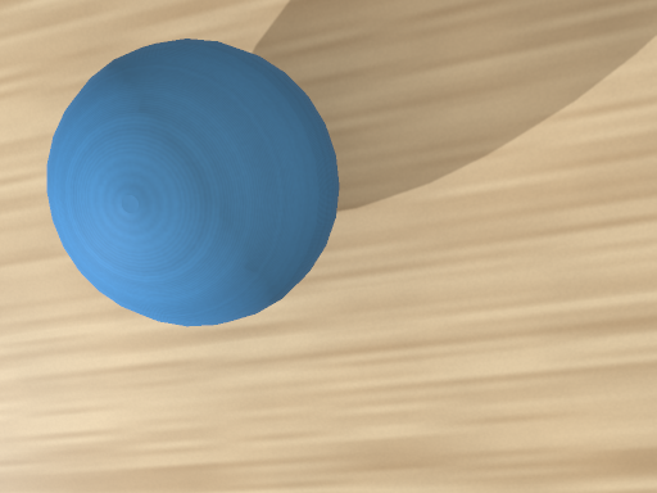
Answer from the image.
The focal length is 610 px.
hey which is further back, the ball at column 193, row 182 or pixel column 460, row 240 pixel column 460, row 240
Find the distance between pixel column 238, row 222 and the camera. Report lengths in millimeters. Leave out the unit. 100
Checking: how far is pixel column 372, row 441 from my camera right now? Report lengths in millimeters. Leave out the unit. 159
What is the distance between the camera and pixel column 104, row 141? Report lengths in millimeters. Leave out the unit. 98
